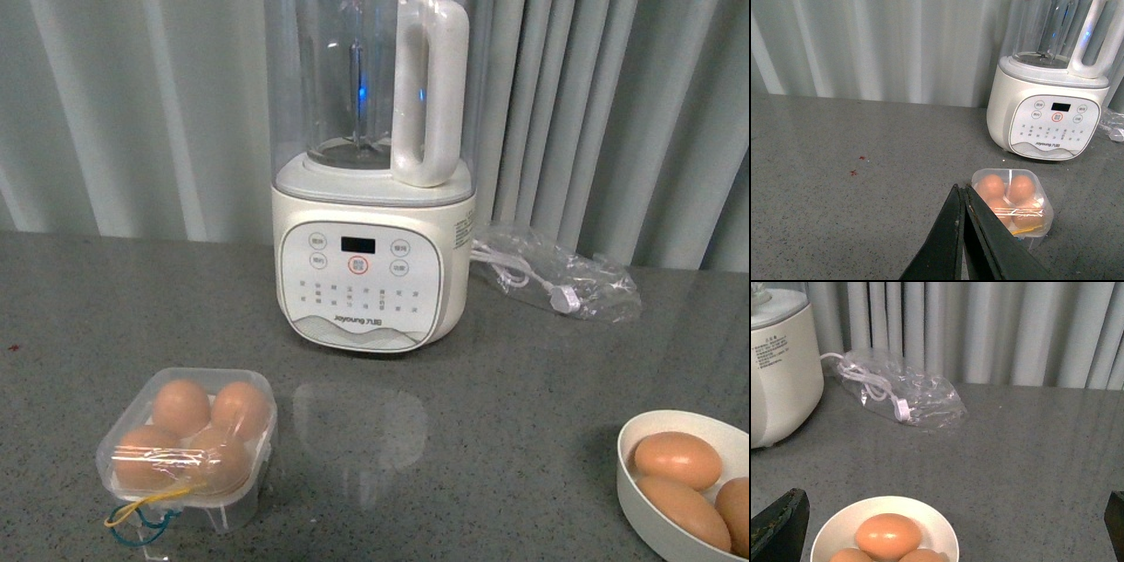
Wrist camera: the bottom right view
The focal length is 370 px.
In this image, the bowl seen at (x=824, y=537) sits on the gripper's left.
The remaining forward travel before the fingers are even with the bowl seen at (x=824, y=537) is 139 mm.
